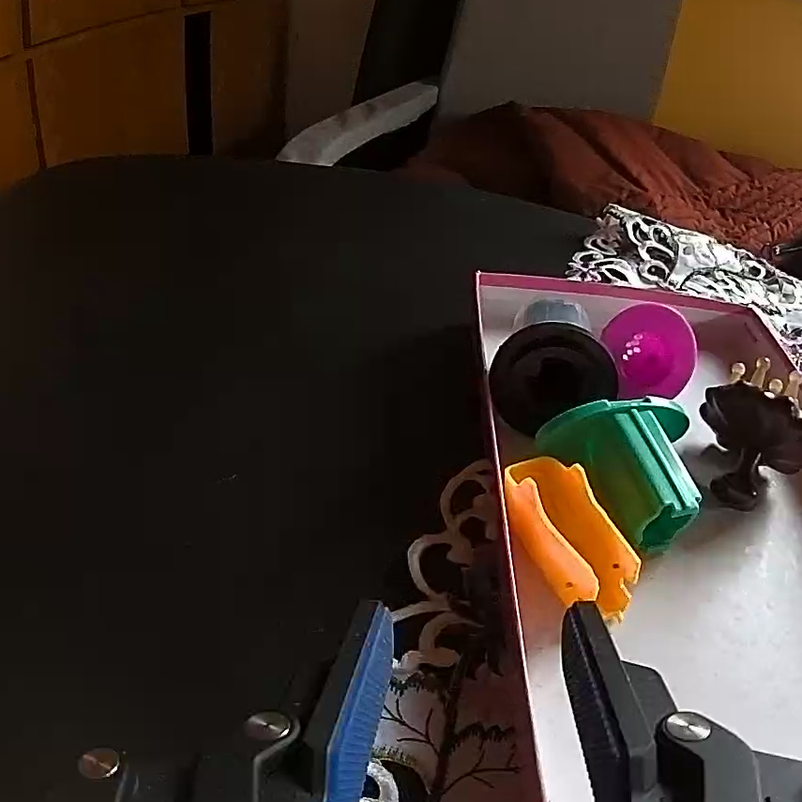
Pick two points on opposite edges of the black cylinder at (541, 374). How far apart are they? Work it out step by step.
True size ≈ 5.6 cm
Endpoints: (490, 399), (603, 346)
Size in pixels = √((603 − 490)² + (399 − 346)²) = 125 px
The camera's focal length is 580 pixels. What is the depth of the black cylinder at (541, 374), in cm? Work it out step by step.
Distance = focal length × true size / size in pixels = 580 × 5.6 / 125 = 26.0 cm
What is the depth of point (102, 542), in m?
0.208
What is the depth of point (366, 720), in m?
0.090
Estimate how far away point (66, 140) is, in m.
0.637
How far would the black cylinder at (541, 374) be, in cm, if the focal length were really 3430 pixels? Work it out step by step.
Distance = focal length × true size / size in pixels = 3430 × 5.6 / 125 = 153.7 cm
